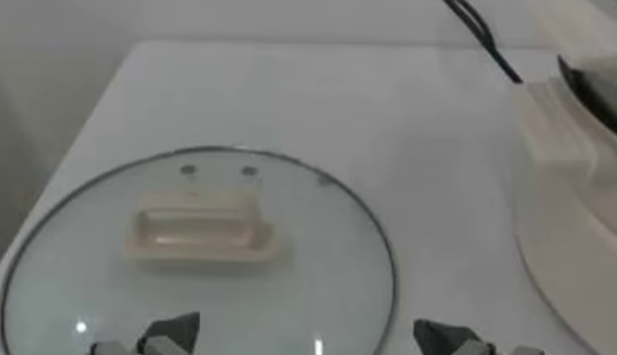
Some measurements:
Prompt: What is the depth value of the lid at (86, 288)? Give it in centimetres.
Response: 35.9 cm or so.

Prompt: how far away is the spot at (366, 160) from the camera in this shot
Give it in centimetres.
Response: Maybe 48.9 cm.

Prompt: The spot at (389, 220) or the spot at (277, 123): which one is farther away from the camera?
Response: The spot at (277, 123) sits farther back.

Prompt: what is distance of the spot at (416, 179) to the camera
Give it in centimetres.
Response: Somewhere near 47.1 cm.

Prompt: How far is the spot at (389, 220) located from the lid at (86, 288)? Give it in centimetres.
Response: Somewhere around 23.5 cm.

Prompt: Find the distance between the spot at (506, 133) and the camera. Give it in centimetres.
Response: 52.9 cm or so.

